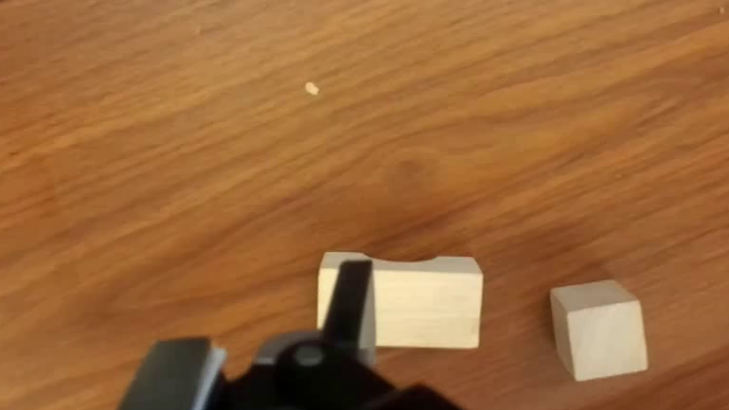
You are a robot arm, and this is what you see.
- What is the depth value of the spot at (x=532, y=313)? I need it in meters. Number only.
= 0.290
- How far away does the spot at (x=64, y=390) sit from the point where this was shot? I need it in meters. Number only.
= 0.307
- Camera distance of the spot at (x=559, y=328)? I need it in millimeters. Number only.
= 275
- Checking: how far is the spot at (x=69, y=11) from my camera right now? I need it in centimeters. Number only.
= 28.1
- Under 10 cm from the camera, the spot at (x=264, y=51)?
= no
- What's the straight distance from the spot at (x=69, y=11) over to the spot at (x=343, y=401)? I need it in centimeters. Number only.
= 23.5
